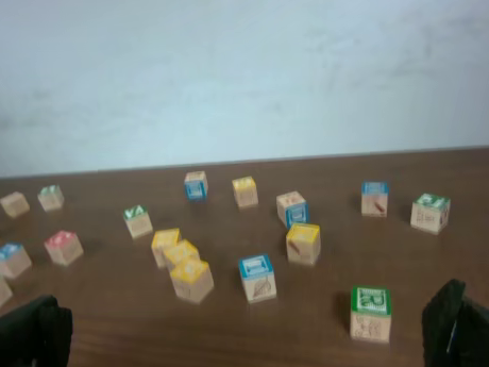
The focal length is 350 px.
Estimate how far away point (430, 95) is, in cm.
55.1
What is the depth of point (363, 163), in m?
0.59
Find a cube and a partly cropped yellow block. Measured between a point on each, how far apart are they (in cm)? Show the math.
Cube: pixel (431, 207), depth ≈ 39.4 cm
Partly cropped yellow block: pixel (303, 237), depth ≈ 37.8 cm
Gap in the image plane ≈ 15.4 cm
Depth gap = 39.4 - 37.8 = 1.6 cm
Total distance = sqrt(gap in the image plane^2 + depth gap^2) = sqrt(15.4^2 + 1.6^2) = 15.5 cm
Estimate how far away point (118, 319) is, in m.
0.36
